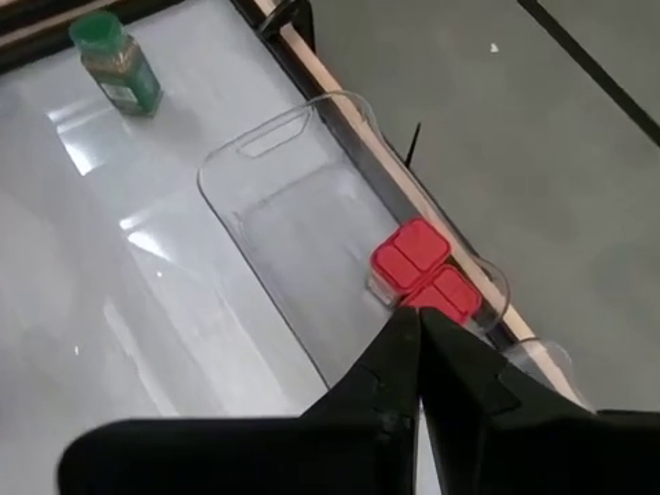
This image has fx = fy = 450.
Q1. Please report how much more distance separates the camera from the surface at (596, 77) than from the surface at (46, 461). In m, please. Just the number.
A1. 1.21

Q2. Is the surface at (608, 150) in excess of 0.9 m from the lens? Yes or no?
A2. yes

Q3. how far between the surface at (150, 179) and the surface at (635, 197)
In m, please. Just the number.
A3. 1.58

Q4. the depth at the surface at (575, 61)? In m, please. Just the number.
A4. 1.65

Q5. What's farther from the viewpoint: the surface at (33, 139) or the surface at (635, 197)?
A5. surface at (635, 197)

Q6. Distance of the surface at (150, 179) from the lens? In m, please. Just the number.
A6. 0.51

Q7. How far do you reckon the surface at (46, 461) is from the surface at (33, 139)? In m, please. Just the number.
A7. 0.33

